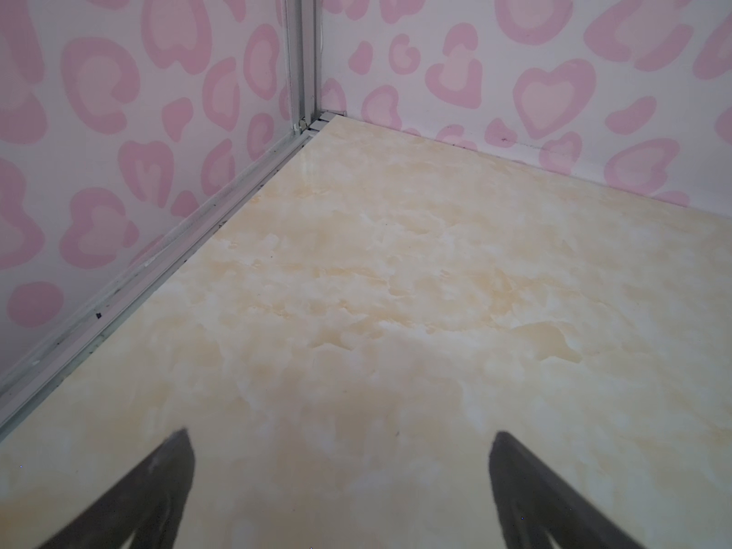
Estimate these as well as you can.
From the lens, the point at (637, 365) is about 22.1 cm away.
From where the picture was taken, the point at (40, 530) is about 12.6 cm away.
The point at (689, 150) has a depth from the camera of 34.8 cm.
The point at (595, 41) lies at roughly 31.9 cm from the camera.
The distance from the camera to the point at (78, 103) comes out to 19.6 cm.
